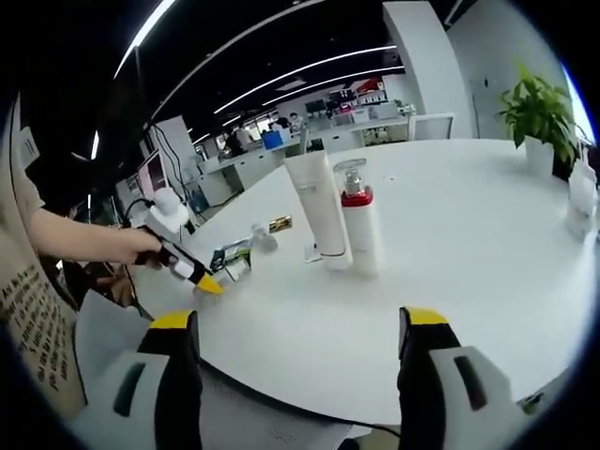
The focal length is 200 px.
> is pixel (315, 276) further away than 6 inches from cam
yes
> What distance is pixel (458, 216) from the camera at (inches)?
Estimated at 12 inches.
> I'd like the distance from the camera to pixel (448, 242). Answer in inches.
10 inches or so.
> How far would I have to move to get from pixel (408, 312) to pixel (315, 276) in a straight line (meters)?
Approximately 0.24 meters.
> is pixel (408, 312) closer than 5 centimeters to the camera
no
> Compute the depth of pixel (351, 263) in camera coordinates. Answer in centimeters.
Estimated at 32 centimeters.
